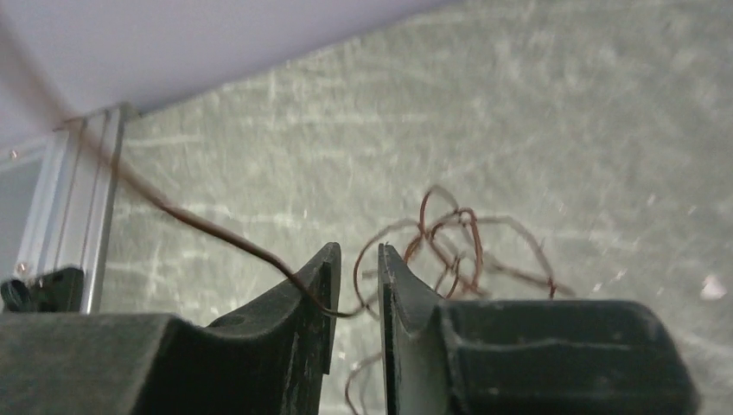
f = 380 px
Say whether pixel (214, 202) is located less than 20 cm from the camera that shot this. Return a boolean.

False

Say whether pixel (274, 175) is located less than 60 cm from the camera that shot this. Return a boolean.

True

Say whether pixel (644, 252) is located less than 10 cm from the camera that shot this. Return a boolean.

False

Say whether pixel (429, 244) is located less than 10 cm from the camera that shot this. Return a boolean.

False

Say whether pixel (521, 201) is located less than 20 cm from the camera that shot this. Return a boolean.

False

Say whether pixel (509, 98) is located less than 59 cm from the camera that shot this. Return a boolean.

True

